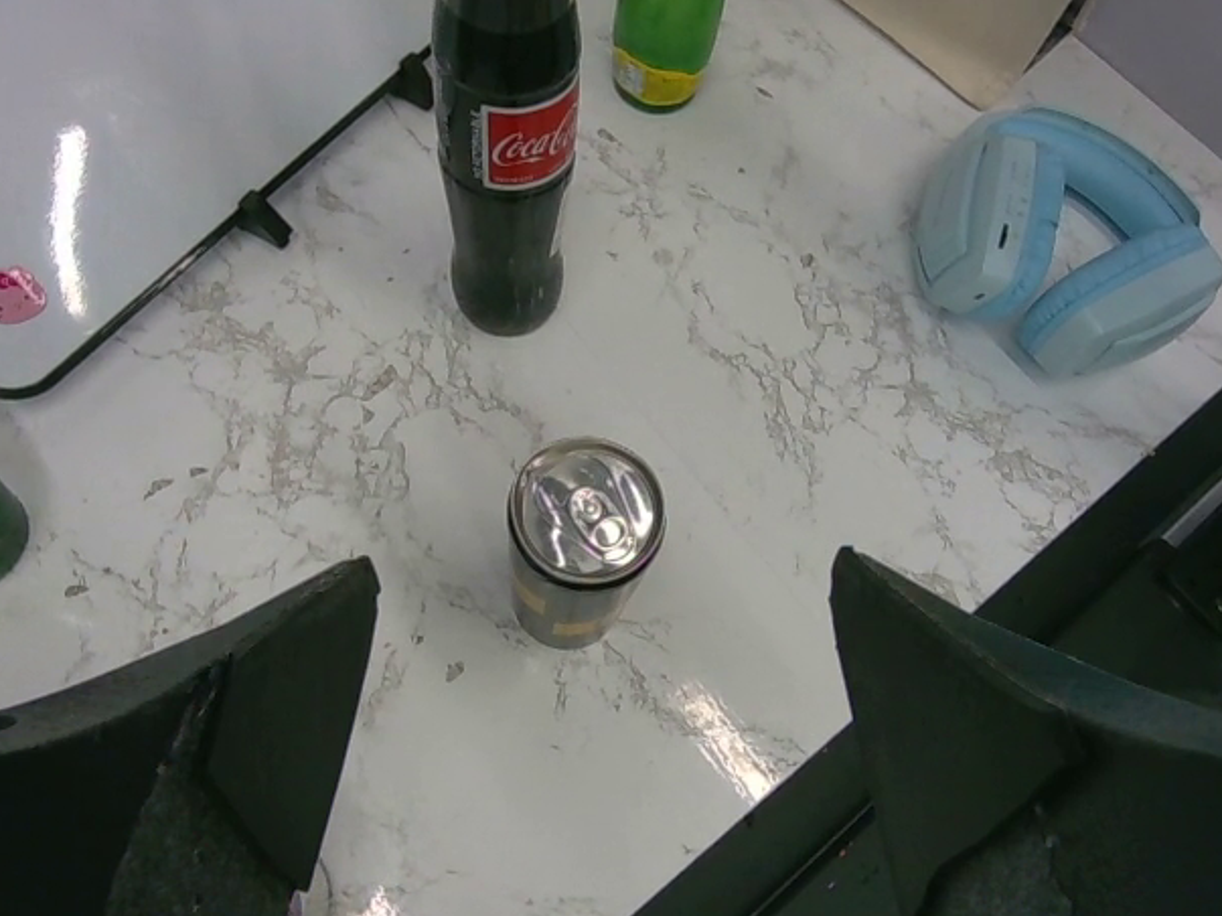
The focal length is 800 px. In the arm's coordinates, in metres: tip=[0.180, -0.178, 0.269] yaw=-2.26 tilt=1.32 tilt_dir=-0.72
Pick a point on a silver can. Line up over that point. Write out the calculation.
Silver can: at (586, 505)
Spot straight below the gripper: (547, 742)
Offset right in the picture ≈ 0.007 m
Offset up in the picture ≈ 0.063 m
Picture right, in the arm's axes = (cos(yaw), sin(yaw)) = (cos(-2.26), sin(-2.26)) = (-0.636, -0.772)
Picture up, in the arm's axes = (-sin(yaw), cos(yaw)) = (0.772, -0.636)
Move = offset right × picture right + offset up × picture up = 0.007 × (-0.636, -0.772) + 0.063 × (0.772, -0.636) = (0.044, -0.045) m
New position = tip + move = (0.180, -0.178) + (0.044, -0.045) = (0.224, -0.223) m
Length of the move = √(0.044² + (-0.045)²) = 0.063 m
Lined up before the move (within 0.02 m)? 0.063 ≥ 0.02, so no
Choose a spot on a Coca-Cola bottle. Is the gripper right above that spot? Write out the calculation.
Coca-Cola bottle: at (505, 43)
Spot straight below the gripper: (547, 742)
Offset right in the picture ≈ -0.030 m
Offset up in the picture ≈ 0.229 m
Picture right, in the arm's axes = (cos(yaw), sin(yaw)) = (cos(-2.26), sin(-2.26)) = (-0.636, -0.772)
Picture up, in the arm's axes = (-sin(yaw), cos(yaw)) = (0.772, -0.636)
Move = offset right × picture right + offset up × picture up = -0.030 × (-0.636, -0.772) + 0.229 × (0.772, -0.636) = (0.196, -0.122) m
New position = tip + move = (0.180, -0.178) + (0.196, -0.122) = (0.376, -0.300) m
Length of the move = √(0.196² + (-0.122)²) = 0.231 m
Lined up (within 0.02 m)? 0.231 ≥ 0.02, so no
